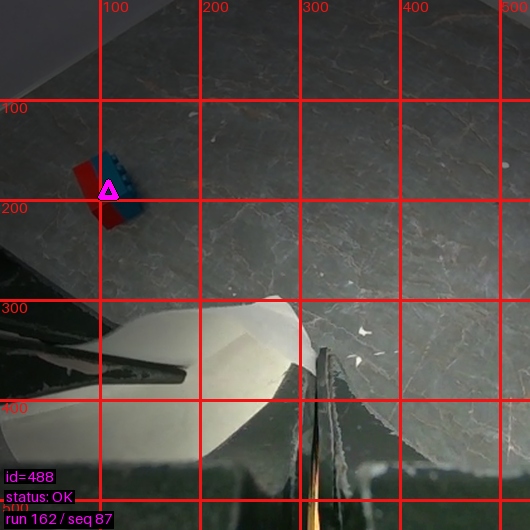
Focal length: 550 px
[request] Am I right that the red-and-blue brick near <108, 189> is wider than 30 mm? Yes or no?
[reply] Yes.
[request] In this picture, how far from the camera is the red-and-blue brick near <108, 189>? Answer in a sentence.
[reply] The image puts the red-and-blue brick near <108, 189> at a depth of 507 mm.
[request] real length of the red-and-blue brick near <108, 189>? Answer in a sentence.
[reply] The true length of the red-and-blue brick near <108, 189>, not its pixel size, is 70 mm.
